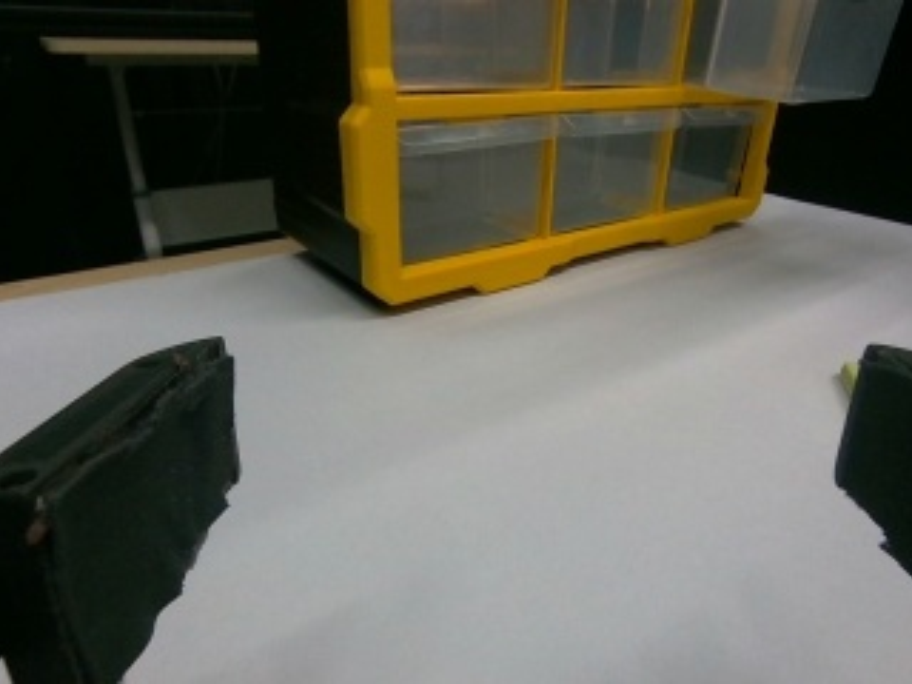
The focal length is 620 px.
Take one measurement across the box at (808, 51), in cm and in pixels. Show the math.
Actual span ≈ 14.1 cm
Endpoints: (691, 51), (884, 51)
Span in the image = 884 - 691 = 193 px
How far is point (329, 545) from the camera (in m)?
0.201
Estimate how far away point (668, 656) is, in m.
0.168
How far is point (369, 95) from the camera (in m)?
0.302
